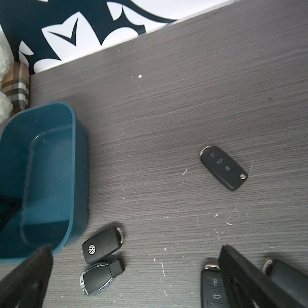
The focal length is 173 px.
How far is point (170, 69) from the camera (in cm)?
35.7
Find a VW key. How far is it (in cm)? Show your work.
Position in the image: (102, 245)
Edge pixels: (83, 255), (121, 233)
Size in pixels = sqrt((121 - 83)^2 + (255 - 233)^2) = 44 px
True size ≈ 6.9 cm
Distance from the camera = focal length * true size / size in pixels = 173 * 6.9 / 44 = 27.1 cm
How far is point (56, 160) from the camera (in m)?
0.363
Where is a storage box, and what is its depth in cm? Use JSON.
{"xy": [51, 170], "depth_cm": 35.7}
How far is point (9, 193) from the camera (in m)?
0.324
